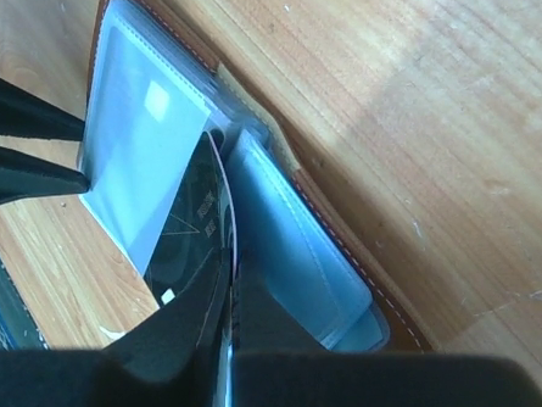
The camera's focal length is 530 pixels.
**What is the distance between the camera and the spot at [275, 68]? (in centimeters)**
14.3 cm

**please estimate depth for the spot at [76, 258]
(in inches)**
11.1 in

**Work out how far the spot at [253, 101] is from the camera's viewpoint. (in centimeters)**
15.1 cm

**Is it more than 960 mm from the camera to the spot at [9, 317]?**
No

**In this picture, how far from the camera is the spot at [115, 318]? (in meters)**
0.268 m

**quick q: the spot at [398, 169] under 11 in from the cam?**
Yes

